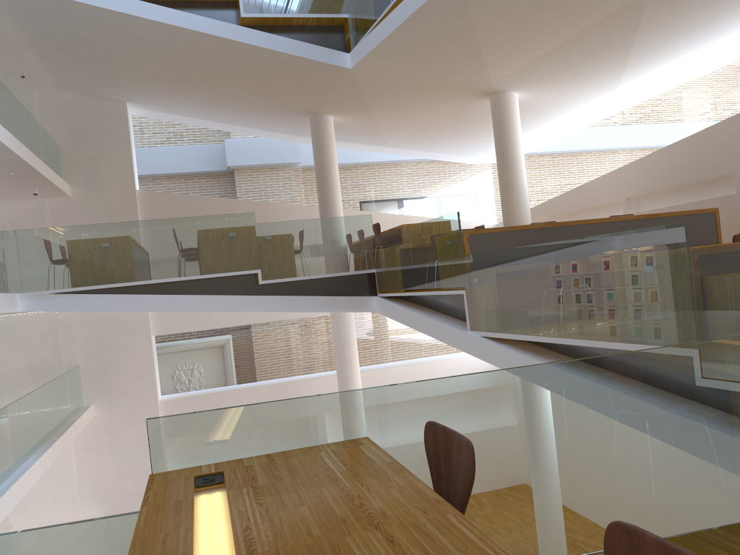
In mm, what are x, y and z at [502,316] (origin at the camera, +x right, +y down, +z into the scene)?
(1222, 356, 5903)

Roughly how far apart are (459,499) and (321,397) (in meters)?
0.70

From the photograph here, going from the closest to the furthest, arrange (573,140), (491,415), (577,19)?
(491,415) → (577,19) → (573,140)

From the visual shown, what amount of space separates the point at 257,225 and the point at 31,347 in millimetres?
6098

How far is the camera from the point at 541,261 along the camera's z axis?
17.2 ft

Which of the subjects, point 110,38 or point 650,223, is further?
point 110,38

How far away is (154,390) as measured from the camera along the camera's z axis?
40.1 feet

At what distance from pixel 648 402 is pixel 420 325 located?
5.00 metres

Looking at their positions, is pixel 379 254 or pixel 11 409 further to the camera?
pixel 379 254

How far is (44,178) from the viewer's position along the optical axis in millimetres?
10103

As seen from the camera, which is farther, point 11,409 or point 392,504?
point 11,409

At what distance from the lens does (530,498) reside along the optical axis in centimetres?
249

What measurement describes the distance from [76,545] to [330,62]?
7.76 m

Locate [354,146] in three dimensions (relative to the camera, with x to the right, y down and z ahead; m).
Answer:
(-0.33, -2.82, 13.79)

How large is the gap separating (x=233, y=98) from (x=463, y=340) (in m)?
6.79

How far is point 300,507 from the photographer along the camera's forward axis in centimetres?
166

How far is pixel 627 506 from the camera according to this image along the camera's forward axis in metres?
2.56

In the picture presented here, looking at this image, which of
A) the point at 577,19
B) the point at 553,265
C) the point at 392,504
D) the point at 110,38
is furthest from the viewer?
the point at 110,38

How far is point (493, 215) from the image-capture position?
47.9 ft

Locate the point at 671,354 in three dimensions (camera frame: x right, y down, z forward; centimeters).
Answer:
(123, 31, 262)

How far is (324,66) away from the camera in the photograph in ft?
29.6

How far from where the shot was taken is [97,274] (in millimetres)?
7997

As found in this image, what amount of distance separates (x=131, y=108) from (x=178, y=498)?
40.1ft
